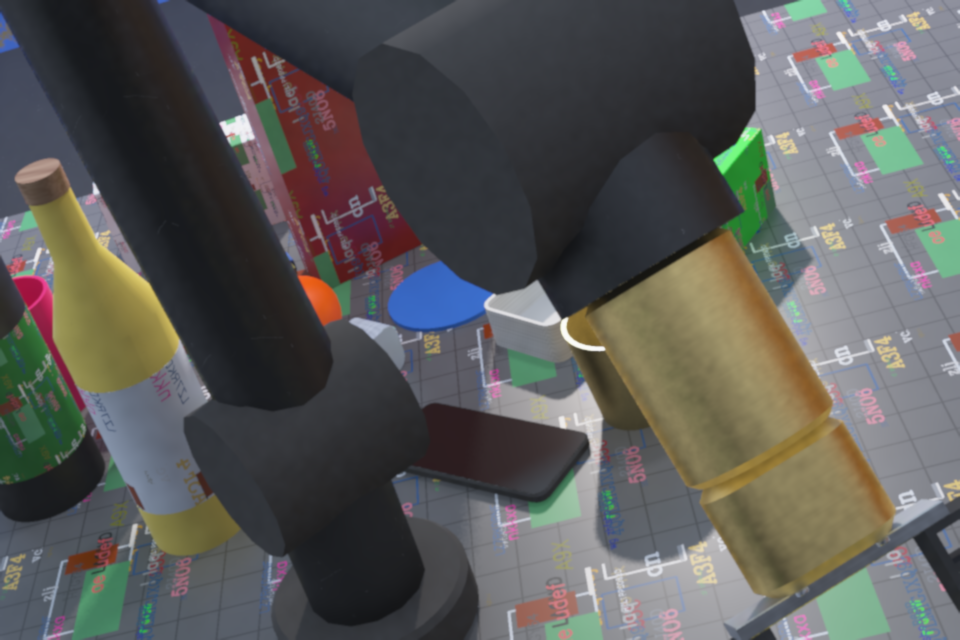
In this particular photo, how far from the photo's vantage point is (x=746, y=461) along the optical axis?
1.824 ft

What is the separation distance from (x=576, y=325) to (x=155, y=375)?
29.4 cm

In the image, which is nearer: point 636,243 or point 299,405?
point 636,243

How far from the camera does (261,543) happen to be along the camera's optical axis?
962mm

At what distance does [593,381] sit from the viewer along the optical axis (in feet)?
3.68

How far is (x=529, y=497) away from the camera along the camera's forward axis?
1.10 meters

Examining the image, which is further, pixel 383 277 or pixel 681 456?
pixel 383 277

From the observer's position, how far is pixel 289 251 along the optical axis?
1491mm

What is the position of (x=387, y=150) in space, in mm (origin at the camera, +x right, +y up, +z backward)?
(-34, 62, -592)

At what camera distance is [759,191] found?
4.279 ft

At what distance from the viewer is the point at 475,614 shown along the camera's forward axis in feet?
3.36

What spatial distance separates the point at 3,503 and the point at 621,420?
48.3 centimetres

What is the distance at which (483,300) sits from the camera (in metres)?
1.33

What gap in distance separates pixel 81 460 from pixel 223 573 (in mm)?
183

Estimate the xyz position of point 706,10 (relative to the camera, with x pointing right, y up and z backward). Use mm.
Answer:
(79, 108, -563)

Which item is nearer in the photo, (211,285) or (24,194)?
(211,285)

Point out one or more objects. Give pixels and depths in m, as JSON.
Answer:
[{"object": "bottle", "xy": [126, 369], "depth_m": 1.071}, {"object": "phone", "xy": [497, 452], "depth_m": 1.149}]

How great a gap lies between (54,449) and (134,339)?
0.661ft
